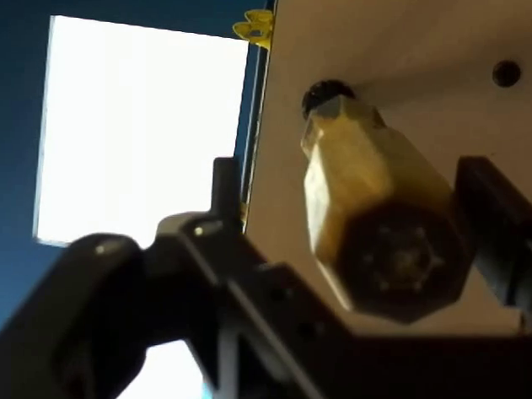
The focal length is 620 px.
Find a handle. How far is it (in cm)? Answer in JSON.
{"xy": [354, 161], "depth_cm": 15.4}
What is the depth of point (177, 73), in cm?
286.4
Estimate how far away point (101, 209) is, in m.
3.020
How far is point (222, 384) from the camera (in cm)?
10.7
